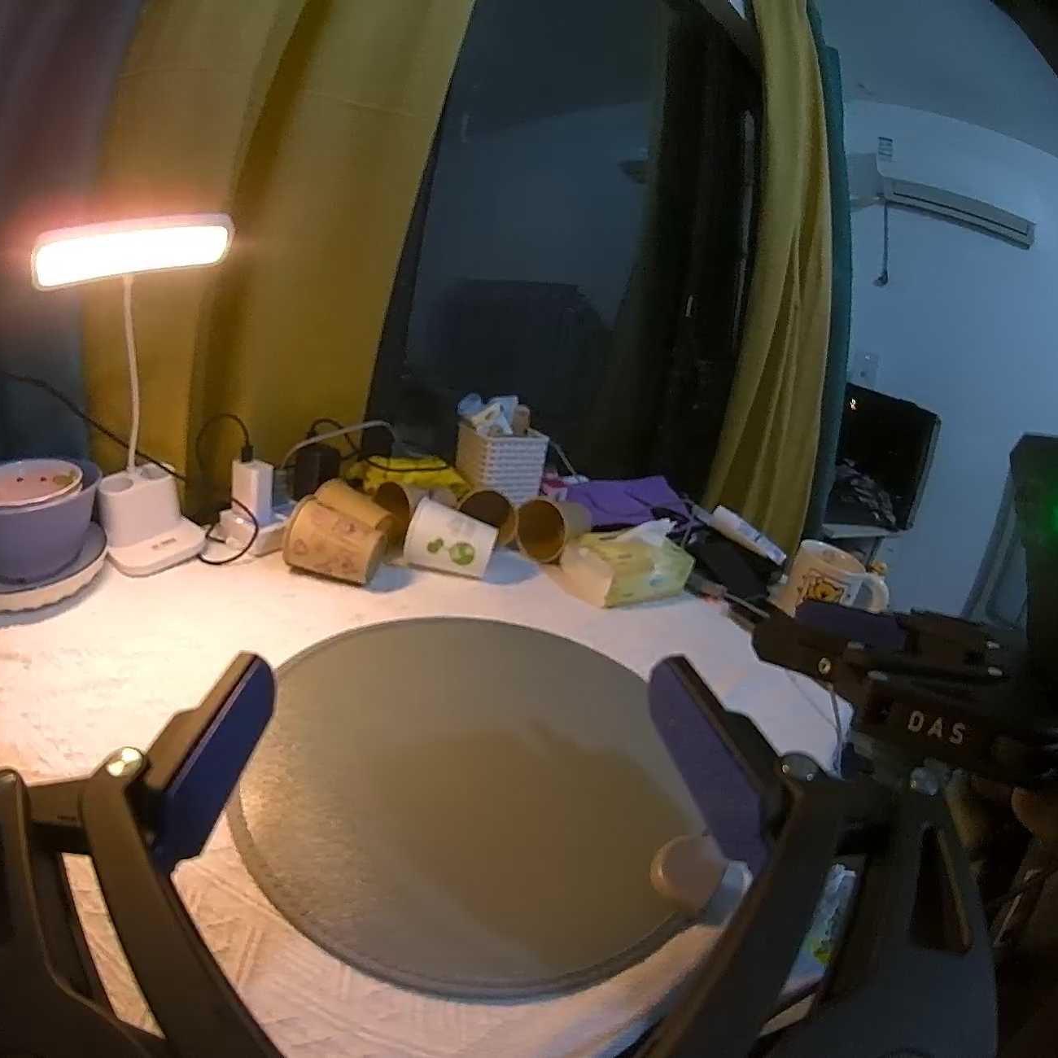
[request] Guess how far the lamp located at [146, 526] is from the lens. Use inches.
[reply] 17.1 inches
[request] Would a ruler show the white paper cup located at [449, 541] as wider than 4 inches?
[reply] No
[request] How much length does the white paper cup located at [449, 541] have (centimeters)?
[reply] 8.5 centimeters
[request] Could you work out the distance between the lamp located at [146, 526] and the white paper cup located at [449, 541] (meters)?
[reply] 0.312 meters
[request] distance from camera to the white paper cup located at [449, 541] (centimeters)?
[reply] 49.1 centimeters
